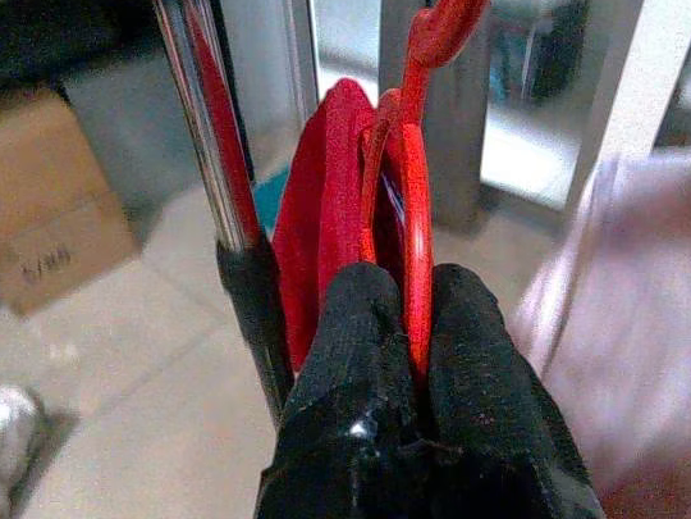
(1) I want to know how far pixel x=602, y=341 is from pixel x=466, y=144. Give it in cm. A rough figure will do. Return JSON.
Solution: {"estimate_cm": 90}
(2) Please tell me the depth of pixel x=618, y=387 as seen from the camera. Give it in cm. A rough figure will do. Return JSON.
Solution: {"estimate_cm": 21}
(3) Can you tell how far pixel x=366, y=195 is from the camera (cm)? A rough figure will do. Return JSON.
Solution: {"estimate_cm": 11}
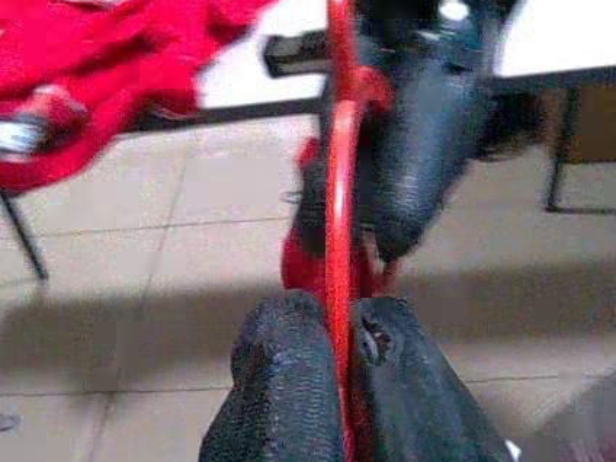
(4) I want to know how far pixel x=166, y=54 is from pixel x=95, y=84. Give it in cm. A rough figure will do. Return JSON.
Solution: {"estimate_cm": 7}
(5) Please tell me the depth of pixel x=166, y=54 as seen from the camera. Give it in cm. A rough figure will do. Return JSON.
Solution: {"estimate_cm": 51}
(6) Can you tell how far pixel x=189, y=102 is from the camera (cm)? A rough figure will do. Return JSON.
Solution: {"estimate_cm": 50}
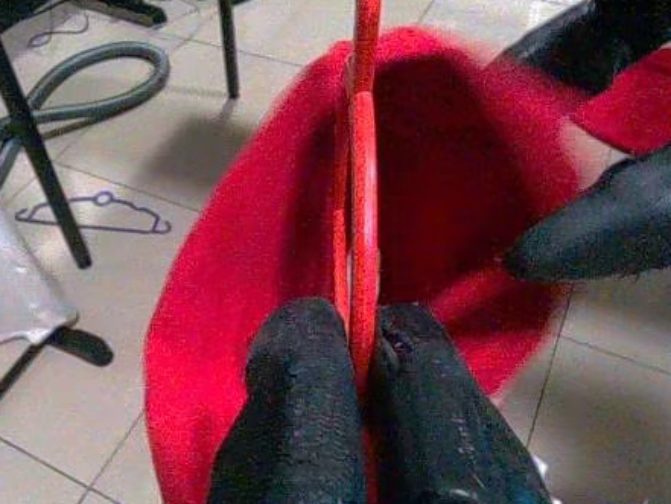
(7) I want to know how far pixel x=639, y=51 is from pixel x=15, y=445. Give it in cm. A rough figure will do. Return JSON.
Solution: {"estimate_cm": 95}
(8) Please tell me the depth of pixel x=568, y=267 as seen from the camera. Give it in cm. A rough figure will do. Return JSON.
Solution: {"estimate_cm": 14}
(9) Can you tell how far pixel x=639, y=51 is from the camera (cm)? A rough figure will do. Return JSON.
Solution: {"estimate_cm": 22}
